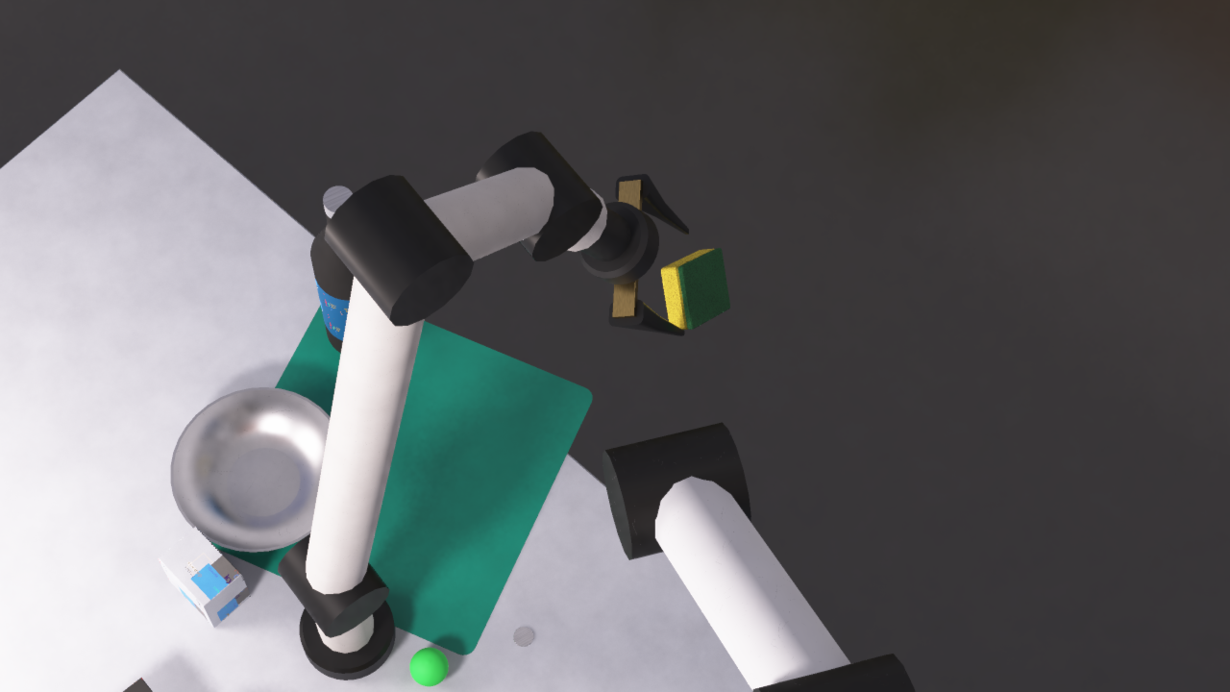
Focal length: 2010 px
<question>Give me the depth of the coin located at 523,636. I need it in metres. Tell me briefly.</question>
<answer>Estimated at 2.10 m.</answer>
<question>How far away does the sponge located at 696,288 sit from the point where this was shot in metres? Tell me briefly.</question>
<answer>Its depth is about 1.91 m.</answer>
<question>Range to the ball located at 429,667 in metres? Tell me briefly.</question>
<answer>About 2.05 m from the camera.</answer>
<question>The bowl located at 251,468 is how far from the sponge located at 696,288 in metres? Tell me briefly.</question>
<answer>I'd say 0.56 m.</answer>
